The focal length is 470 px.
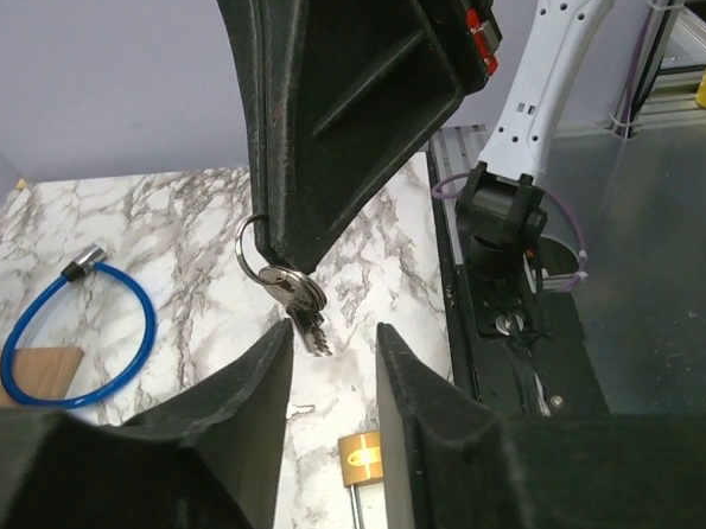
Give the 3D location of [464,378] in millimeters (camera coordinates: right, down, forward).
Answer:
(119, 122, 491)

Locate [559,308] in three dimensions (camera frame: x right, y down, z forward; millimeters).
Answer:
(237, 51, 530)

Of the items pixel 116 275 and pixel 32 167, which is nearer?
pixel 116 275

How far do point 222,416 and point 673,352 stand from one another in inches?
21.44

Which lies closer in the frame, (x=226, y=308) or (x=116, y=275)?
(x=226, y=308)

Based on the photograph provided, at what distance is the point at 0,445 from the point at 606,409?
1.691ft

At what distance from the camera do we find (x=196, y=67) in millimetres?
704

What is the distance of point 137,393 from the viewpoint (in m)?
0.520

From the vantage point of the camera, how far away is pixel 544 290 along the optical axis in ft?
1.799

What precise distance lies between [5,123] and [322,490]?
0.787 meters

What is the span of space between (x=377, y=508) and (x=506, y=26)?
0.645 metres

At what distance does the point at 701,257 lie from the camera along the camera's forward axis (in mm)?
558

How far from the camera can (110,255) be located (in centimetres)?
67.8

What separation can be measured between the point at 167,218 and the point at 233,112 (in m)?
0.202

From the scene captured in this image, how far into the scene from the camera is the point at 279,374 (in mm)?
110

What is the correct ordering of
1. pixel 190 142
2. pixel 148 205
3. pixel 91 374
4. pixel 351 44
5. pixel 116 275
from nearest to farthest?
pixel 351 44 → pixel 91 374 → pixel 116 275 → pixel 148 205 → pixel 190 142

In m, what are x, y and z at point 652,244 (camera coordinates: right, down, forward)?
(0.376, -0.025, 0.579)

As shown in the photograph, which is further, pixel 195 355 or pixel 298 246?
pixel 195 355

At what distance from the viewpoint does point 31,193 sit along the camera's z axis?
31.76 inches

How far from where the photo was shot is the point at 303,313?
135 mm

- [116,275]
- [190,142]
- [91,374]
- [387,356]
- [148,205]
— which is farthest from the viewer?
[190,142]

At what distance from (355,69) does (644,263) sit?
557mm

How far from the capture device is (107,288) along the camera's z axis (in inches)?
24.89
